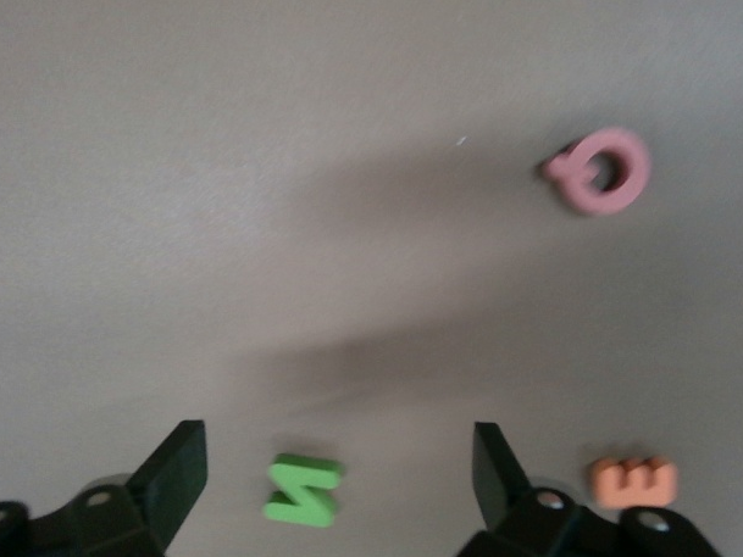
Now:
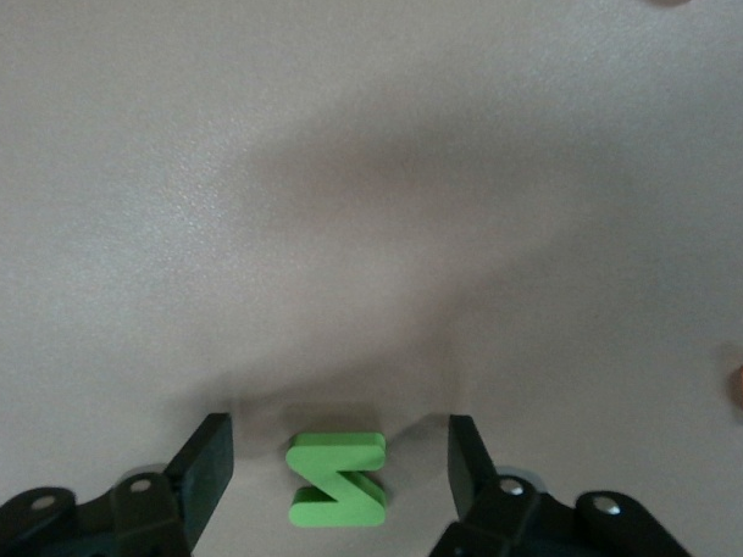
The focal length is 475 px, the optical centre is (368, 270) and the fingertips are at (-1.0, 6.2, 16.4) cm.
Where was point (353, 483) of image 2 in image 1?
[313, 494]
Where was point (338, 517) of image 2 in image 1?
[298, 516]
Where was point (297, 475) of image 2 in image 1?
[272, 483]
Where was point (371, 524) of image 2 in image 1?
[319, 525]
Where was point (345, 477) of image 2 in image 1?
[308, 489]
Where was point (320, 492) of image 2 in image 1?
[288, 497]
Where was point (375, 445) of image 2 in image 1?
[332, 471]
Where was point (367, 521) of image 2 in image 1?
[317, 522]
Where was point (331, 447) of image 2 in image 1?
[301, 468]
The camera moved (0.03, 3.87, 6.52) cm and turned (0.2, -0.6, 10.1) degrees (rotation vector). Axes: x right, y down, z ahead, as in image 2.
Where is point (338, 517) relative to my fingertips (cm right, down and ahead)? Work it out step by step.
In image 1: (298, 516)
Lens distortion: small
Without the rotation = (298, 516) rotated by (-0.2, 0.6, -10.1) degrees = (347, 526)
Disparity in x = 347 - 338 = 9 px, too small to triangulate
Estimated depth: about 15.7 cm
Right of the camera = (x - centre x) * depth / focal length = (338 - 368) * 15.7 / 475 = -1.0 cm
Down from the camera = (y - centre y) * depth / focal length = (517 - 270) * 15.7 / 475 = 8.2 cm
Offset = (right, down, depth) - fingertips = (-1.0, 8.2, 15.7) - (-1.0, 6.2, 16.4) = (0.0, 2.0, -0.7) cm
Would closing now pinch that exact spot? no
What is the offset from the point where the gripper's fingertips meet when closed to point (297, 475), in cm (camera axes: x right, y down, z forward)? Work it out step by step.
In image 1: (272, 483)
Lens distortion: small
Without the rotation = (272, 483) rotated by (-0.2, 0.6, -10.1) degrees = (316, 498)
Disparity in y = 498 - 475 = 23 px
Pixels from centre = 498 - 270 = 228 px
Depth = (focal length * move down - pixels from centre * move ahead) / disparity = (475 * 3.87 - 228 * 6.52) / 23 = (1838.25 - 1486.56) / 23 = 351.69 / 23 = 15.3 cm
Right of the camera = (x - centre x) * depth / focal length = (297 - 368) * 15.3 / 475 = -2.3 cm
Down from the camera = (y - centre y) * depth / focal length = (475 - 270) * 15.3 / 475 = 6.6 cm
Offset = (right, down, depth) - fingertips = (-2.3, 6.6, 15.3) - (-1.0, 6.2, 16.4) = (-1.3, 0.4, -1.1) cm
Would closing now pinch that exact spot? yes
